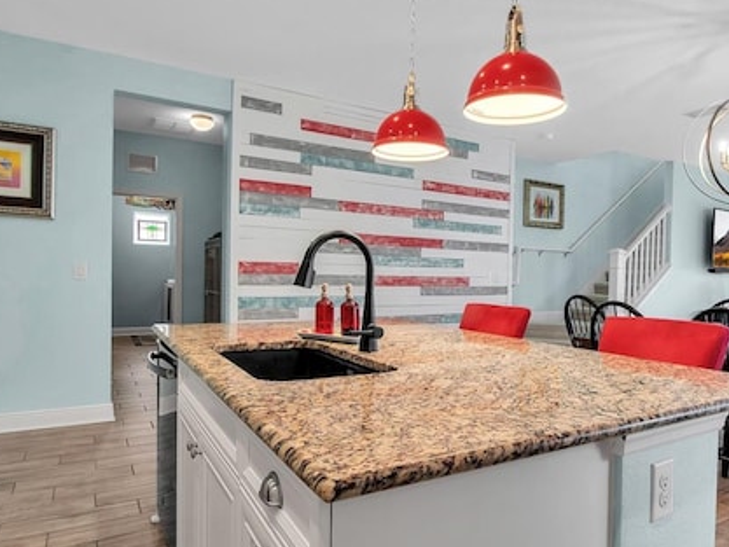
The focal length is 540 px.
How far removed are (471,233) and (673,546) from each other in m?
4.39

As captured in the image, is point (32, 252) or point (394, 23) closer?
point (394, 23)

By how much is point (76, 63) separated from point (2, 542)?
115 inches

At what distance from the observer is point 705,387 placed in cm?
110

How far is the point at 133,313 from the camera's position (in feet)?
29.7

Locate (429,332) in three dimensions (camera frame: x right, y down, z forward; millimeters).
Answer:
(272, 245, 2174)

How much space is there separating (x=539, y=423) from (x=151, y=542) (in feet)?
6.38

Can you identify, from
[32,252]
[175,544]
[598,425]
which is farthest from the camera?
[32,252]

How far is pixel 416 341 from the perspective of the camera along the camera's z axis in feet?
6.21

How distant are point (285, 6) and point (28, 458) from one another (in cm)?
286

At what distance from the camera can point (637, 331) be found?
5.49 ft

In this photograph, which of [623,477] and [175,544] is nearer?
[623,477]

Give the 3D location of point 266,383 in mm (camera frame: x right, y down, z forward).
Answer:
(-201, 233, 1152)

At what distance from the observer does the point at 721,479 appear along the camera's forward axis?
106 inches

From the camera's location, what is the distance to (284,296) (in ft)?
14.3

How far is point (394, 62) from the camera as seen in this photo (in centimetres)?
371

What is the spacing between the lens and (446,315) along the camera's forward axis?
5.20 meters

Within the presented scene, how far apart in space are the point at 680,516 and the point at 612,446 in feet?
0.98

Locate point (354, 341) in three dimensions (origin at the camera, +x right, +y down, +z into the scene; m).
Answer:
(-0.03, 0.24, 1.86)

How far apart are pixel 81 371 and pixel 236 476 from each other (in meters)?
3.18

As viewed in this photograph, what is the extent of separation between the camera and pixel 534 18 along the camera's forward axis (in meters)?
2.95

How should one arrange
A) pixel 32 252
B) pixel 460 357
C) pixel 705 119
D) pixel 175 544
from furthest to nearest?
pixel 705 119 → pixel 32 252 → pixel 175 544 → pixel 460 357

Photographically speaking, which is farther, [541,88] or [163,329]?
[163,329]
